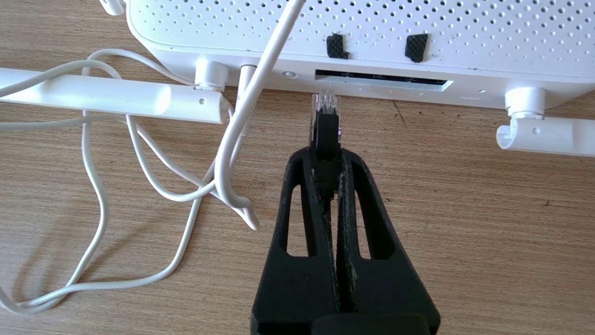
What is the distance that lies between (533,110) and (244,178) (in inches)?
4.96

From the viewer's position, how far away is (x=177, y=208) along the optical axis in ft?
0.512

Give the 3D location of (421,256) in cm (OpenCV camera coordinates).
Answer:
(5.7, 4.1, 14.7)

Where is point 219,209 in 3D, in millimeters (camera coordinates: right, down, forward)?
(-37, 20, 155)

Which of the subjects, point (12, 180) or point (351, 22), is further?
point (12, 180)

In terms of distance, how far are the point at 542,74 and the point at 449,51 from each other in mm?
35

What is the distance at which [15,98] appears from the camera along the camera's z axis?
0.143 meters

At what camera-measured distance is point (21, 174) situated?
6.47 inches

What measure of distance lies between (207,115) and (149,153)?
46 mm

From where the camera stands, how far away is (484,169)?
0.152 m

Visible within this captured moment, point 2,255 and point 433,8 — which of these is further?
point 2,255

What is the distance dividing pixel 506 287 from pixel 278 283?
0.122 m

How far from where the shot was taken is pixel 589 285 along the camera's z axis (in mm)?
141

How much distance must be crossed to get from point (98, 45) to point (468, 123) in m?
0.193

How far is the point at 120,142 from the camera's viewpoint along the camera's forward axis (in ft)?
0.536

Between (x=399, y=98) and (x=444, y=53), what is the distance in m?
0.034

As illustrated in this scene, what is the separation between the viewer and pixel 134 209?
0.157 meters

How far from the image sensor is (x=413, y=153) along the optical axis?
155mm

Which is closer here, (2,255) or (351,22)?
(351,22)

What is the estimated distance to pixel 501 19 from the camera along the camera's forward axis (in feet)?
0.408

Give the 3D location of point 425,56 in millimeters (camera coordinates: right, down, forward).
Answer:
(49, -43, 125)
